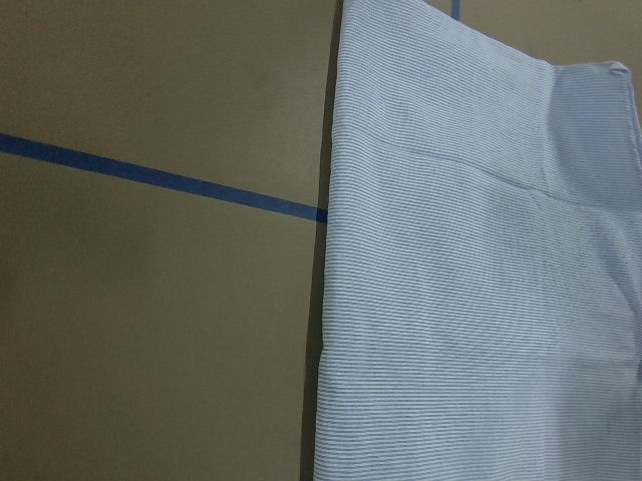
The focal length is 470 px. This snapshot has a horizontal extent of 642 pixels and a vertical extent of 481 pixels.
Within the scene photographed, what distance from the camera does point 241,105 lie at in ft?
1.031

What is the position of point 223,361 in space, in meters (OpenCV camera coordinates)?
(-0.059, 0.071, 0.282)

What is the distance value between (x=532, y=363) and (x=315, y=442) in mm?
202

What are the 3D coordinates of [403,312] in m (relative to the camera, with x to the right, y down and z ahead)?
(0.060, 0.050, 0.339)

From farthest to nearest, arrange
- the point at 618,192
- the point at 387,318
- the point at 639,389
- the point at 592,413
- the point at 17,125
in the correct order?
the point at 618,192 > the point at 639,389 > the point at 592,413 > the point at 387,318 > the point at 17,125

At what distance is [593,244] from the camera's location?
459 mm

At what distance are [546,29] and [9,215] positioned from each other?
512 millimetres

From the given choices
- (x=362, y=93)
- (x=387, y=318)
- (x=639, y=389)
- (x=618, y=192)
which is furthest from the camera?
(x=618, y=192)

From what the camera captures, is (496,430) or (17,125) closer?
(17,125)

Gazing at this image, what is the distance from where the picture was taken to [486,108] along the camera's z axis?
0.419 m

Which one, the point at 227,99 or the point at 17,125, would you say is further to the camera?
the point at 227,99

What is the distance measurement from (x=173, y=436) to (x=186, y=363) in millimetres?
40

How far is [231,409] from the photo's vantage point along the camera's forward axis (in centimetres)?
28.0

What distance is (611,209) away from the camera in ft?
1.562

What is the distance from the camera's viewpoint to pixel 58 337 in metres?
0.246

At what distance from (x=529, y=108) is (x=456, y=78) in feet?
0.281

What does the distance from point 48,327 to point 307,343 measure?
0.495ft

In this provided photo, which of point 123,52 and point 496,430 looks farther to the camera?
point 496,430

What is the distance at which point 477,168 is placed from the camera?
1.309ft

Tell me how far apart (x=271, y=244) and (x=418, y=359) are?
0.135 metres

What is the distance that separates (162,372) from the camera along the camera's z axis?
0.872 ft

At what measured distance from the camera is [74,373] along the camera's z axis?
0.246 m

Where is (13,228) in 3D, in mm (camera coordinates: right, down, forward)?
(-161, -8, 244)
